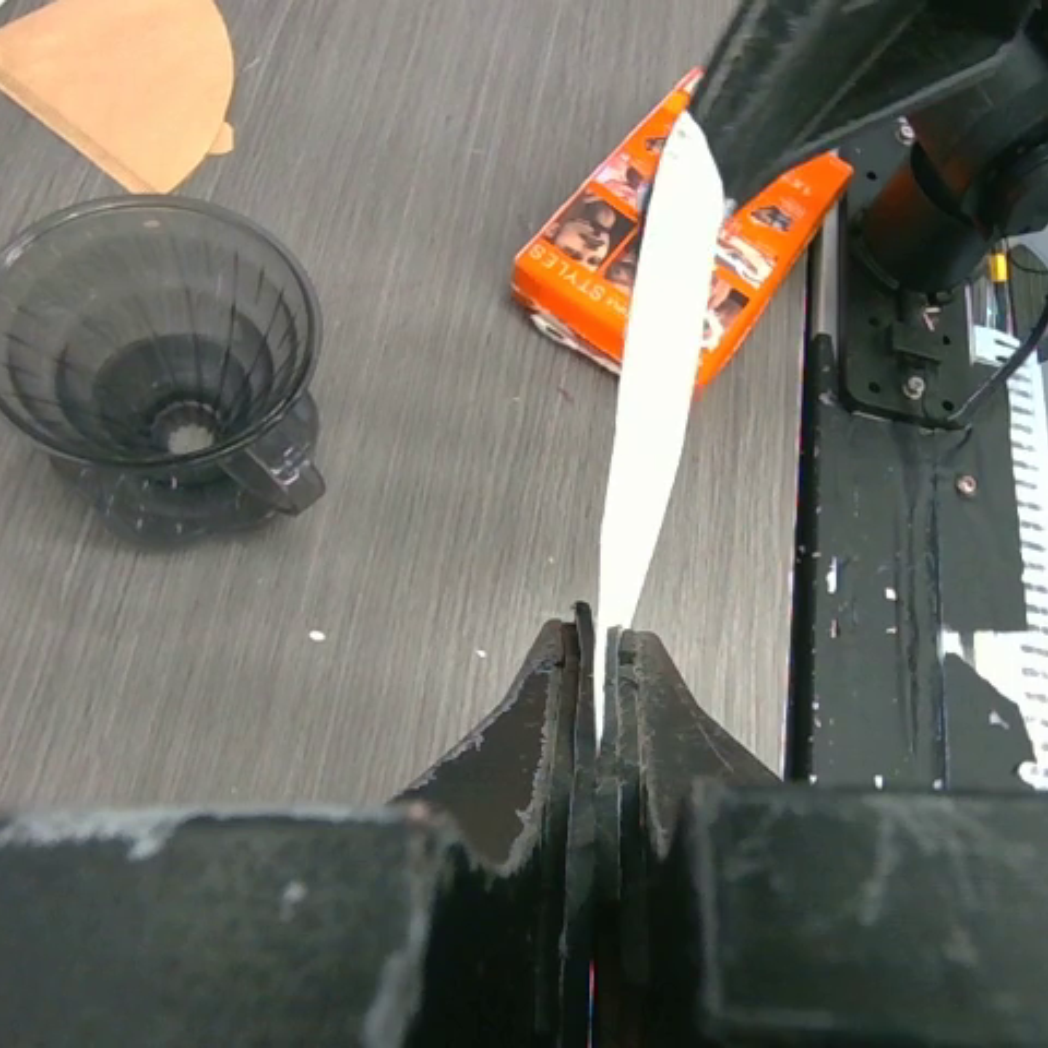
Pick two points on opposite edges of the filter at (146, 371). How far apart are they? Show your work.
Real size ~ 12.4 cm
Edges: (140, 196), (152, 539)
Apparent size = sqrt((152 - 140)**2 + (539 - 196)**2) = 343 px
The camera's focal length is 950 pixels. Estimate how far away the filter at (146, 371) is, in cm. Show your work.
Distance = focal length * real size / apparent size = 950 * 12.4 / 343 = 34.3 cm
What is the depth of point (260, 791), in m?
0.33
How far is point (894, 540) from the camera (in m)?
0.44
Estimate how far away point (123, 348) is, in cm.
34.3
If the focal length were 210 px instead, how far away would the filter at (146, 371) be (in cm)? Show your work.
Distance = focal length * real size / apparent size = 210 * 12.4 / 343 = 7.6 cm
